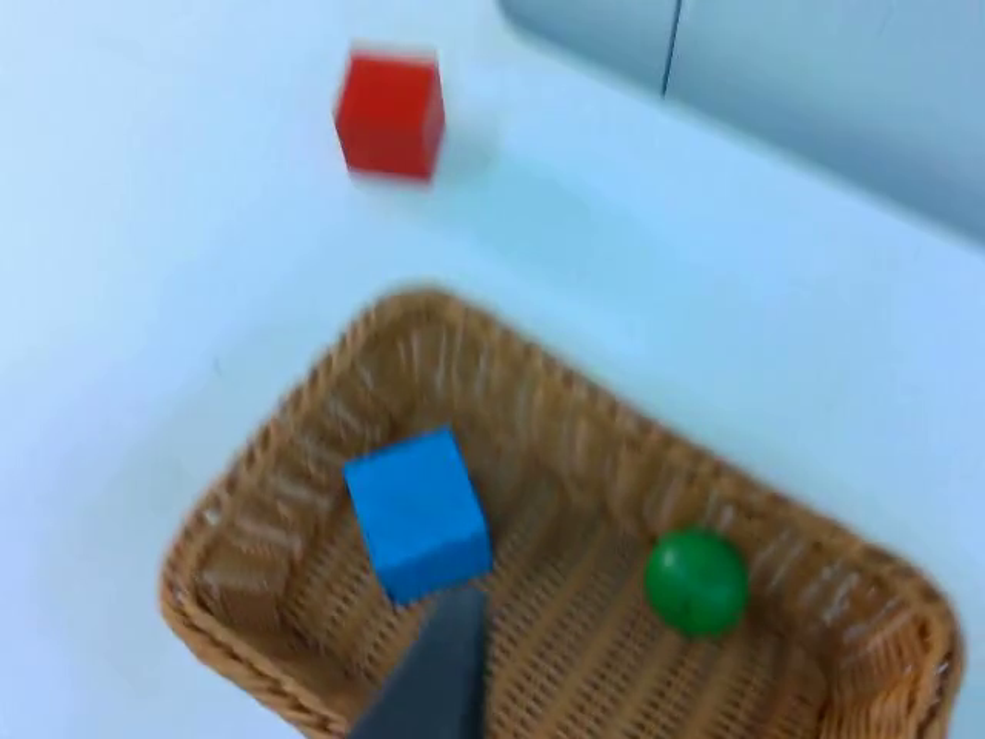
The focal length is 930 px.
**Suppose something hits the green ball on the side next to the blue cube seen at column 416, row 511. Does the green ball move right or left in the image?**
right

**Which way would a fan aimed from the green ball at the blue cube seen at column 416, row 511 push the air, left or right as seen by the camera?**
left

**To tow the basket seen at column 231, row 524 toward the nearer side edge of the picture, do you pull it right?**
no

